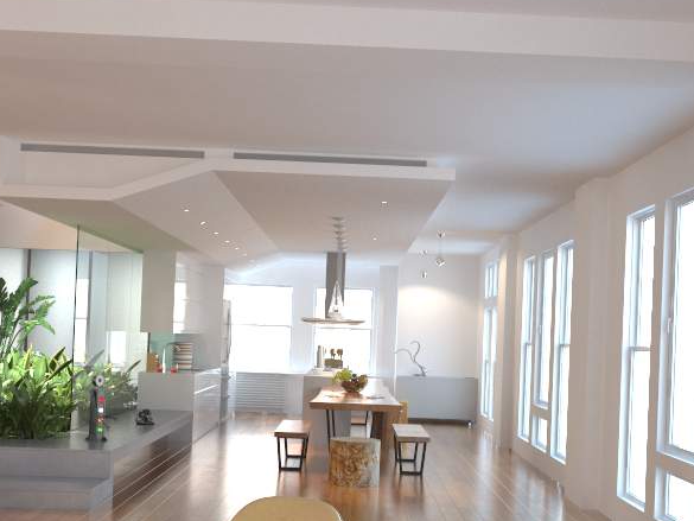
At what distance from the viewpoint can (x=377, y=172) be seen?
7853 mm

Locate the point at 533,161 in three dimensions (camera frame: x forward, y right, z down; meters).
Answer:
(7.98, 1.41, -0.74)

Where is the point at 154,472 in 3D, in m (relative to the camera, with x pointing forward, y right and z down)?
(9.71, -1.78, 1.97)

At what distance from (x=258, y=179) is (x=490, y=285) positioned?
8550 millimetres

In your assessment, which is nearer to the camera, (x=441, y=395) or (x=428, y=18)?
(x=428, y=18)

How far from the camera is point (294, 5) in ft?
15.6

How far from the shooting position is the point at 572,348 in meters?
9.09

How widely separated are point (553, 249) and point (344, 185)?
10.9 feet

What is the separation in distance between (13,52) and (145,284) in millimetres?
7667

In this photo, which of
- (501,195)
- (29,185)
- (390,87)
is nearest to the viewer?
(390,87)

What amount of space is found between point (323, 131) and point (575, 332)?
3.18 metres

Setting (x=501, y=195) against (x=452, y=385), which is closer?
(x=501, y=195)

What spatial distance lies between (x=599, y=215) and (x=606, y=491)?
7.33ft

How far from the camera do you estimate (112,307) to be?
36.6ft

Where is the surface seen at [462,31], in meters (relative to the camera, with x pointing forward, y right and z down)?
(4.73, 0.51, -1.01)

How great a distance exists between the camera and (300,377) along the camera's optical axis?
17623mm

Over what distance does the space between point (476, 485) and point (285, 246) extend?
574 centimetres

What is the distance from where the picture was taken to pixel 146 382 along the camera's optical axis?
12559 millimetres

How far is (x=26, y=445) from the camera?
8358mm

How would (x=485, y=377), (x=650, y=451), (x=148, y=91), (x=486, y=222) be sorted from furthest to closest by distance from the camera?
(x=485, y=377) → (x=486, y=222) → (x=650, y=451) → (x=148, y=91)

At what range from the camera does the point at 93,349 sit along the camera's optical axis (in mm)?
10396

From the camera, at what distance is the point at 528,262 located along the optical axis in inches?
499

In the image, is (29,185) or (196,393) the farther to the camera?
(196,393)
